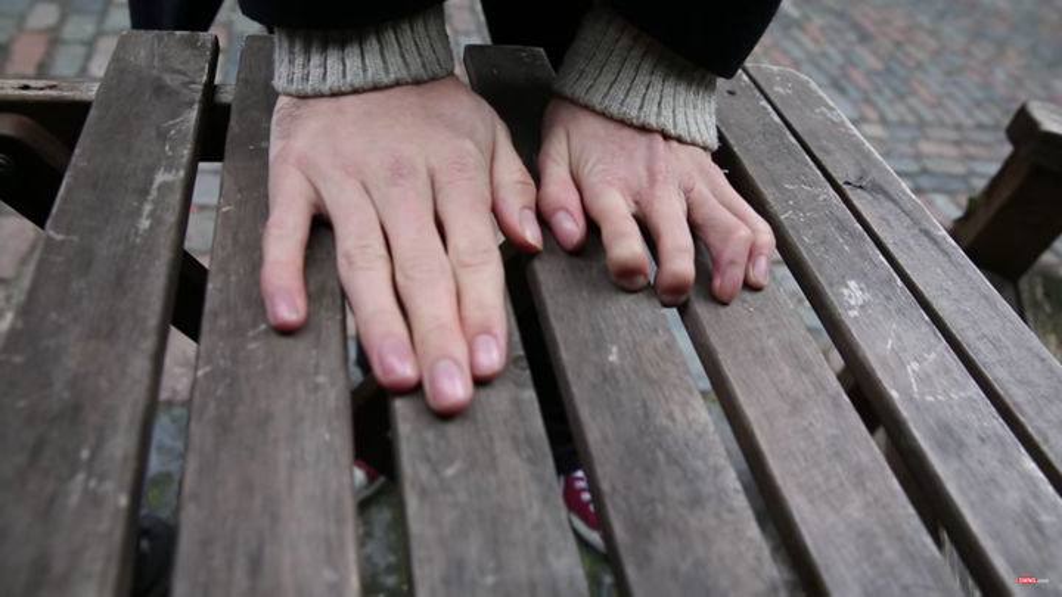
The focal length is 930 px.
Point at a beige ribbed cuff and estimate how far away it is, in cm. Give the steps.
Location: (363, 56)
Endpoints: (273, 70), (449, 44)
Apparent span = sqrt((449 - 273)^2 + (70 - 44)^2) = 178 px
Physical span ≈ 9.4 cm
Depth = focal length * physical span / apparent span = 930 * 9.4 / 178 = 49.1 cm
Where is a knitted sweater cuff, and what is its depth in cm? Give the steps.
Location: (637, 81)
Endpoints: (573, 44), (714, 124)
Apparent span = sqrt((714 - 573)^2 + (124 - 44)^2) = 162 px
Physical span ≈ 9.2 cm
Depth = focal length * physical span / apparent span = 930 * 9.2 / 162 = 52.8 cm
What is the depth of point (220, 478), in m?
0.361
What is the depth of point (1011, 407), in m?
0.446
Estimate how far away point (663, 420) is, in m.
0.405
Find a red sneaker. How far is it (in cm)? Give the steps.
Location: (581, 509)
Endpoints: (570, 475), (601, 552)
Apparent span = sqrt((601 - 570)^2 + (552 - 475)^2) = 83 px
Physical span ≈ 6.9 cm
Depth = focal length * physical span / apparent span = 930 * 6.9 / 83 = 77.3 cm
